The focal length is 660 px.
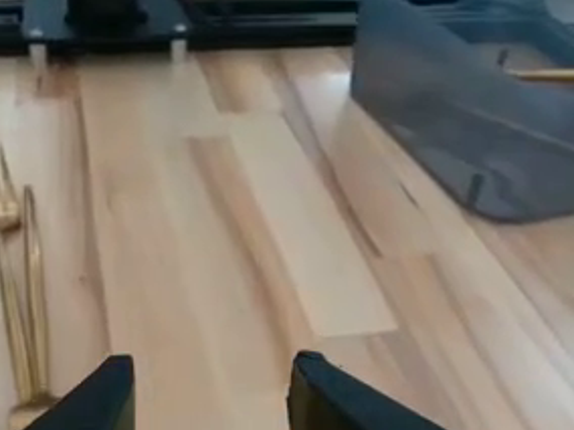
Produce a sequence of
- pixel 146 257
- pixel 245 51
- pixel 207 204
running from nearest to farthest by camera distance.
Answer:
1. pixel 146 257
2. pixel 207 204
3. pixel 245 51

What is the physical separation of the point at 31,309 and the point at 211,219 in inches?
4.54

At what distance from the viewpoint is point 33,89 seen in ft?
1.460

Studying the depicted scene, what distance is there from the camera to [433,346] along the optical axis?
30.9 centimetres

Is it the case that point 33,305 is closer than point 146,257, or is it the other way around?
point 33,305

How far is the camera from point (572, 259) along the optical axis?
37.7 centimetres

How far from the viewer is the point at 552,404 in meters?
0.292

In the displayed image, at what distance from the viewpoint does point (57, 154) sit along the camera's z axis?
38.6 centimetres

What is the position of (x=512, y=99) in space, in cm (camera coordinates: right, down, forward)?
(10.8, -5.6, 35.4)

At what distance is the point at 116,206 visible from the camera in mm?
354

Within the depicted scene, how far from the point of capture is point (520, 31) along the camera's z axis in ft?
1.807

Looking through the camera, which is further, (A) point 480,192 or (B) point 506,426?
(A) point 480,192

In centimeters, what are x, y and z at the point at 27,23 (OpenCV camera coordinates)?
(-19.4, -14.5, 47.4)

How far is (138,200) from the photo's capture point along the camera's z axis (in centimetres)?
36.1

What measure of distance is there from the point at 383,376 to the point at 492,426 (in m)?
0.046

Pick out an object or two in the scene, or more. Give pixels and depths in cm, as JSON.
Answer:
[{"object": "grey bin", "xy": [546, 101], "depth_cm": 34.7}, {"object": "gold fork", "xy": [1, 263], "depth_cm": 30.1}]

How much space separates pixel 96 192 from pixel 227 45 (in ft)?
0.720

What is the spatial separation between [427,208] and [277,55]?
20.7cm
